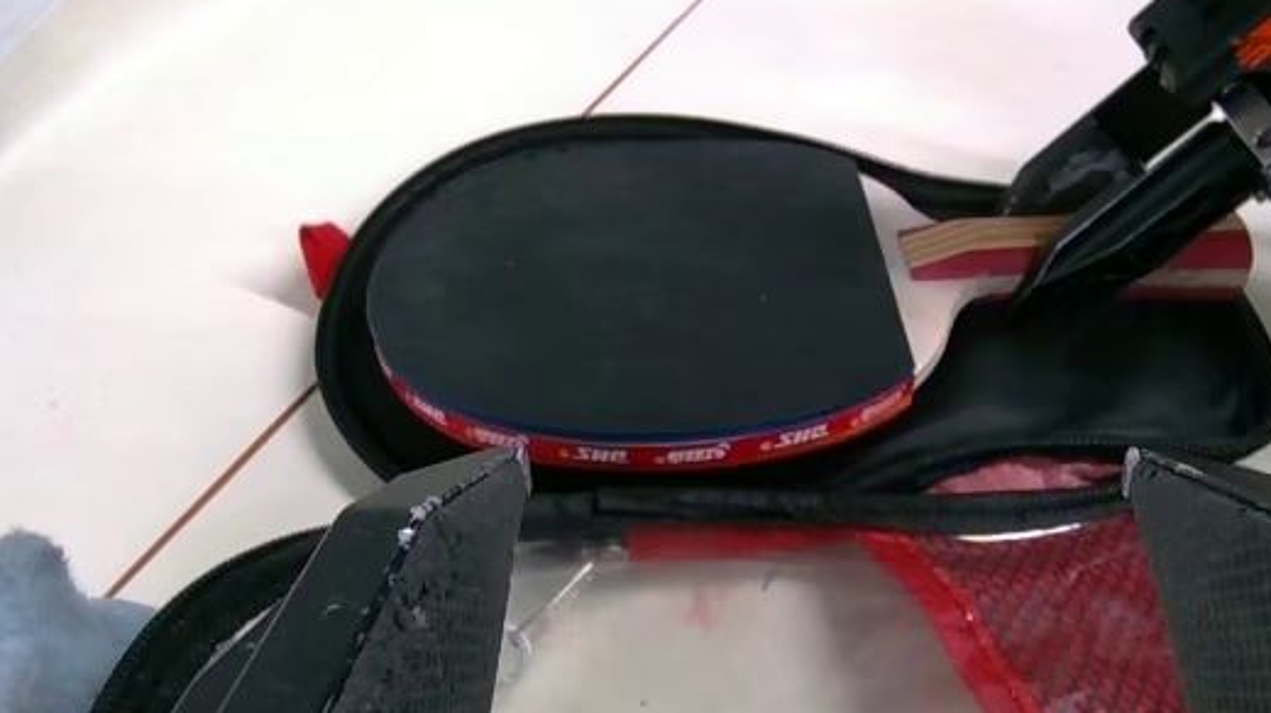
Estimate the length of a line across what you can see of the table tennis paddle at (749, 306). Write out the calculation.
Real size: about 16.0 cm
Opposite edges: (367, 306), (961, 306)
Size in the image = 961 - 367 = 594 px
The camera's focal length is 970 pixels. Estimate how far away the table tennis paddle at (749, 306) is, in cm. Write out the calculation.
Depth = focal length * real size / size in the image = 970 * 16.0 / 594 = 26.1 cm
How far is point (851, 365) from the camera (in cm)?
24.5
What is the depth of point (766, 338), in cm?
25.2
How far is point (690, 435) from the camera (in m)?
0.230
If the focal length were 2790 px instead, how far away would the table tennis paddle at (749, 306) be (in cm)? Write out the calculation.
Depth = focal length * real size / size in the image = 2790 * 16.0 / 594 = 75.2 cm
